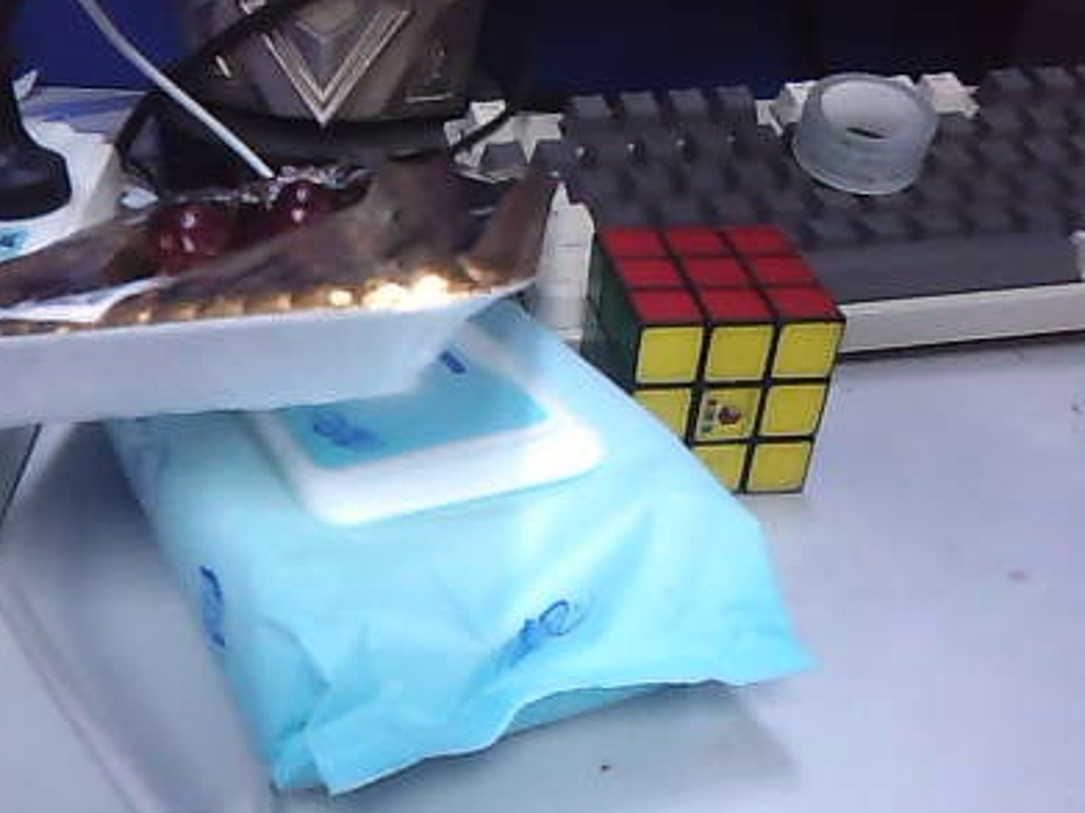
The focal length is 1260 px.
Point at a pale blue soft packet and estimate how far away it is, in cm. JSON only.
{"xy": [387, 645], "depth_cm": 23.7}
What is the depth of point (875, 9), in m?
0.58
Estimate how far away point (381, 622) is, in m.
0.24
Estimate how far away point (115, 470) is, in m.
0.35
